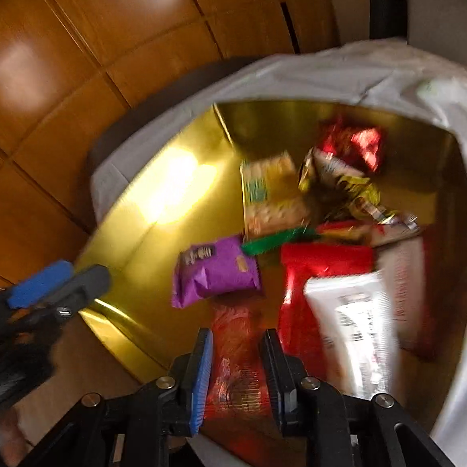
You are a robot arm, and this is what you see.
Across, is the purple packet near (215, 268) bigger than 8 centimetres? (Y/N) N
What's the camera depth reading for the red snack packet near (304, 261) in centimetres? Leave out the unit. 15.3
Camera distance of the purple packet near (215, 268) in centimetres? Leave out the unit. 16.2
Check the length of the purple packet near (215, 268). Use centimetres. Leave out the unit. 5.9
